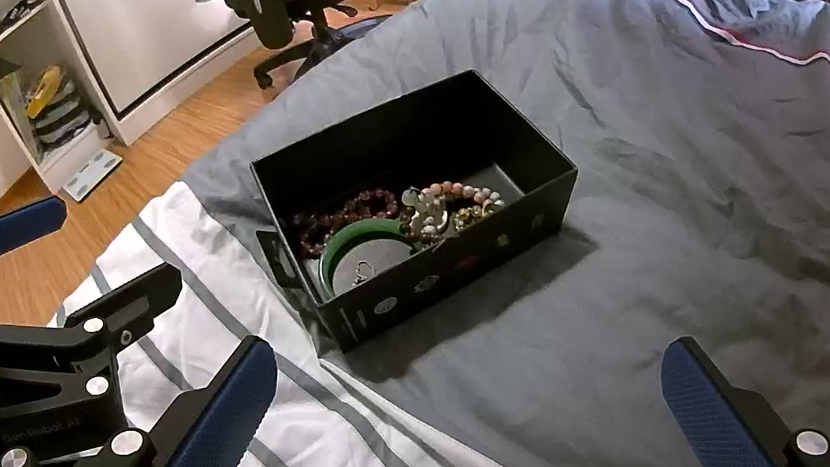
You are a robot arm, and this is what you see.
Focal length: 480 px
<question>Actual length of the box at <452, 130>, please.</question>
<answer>Approx. 19.3 centimetres.</answer>
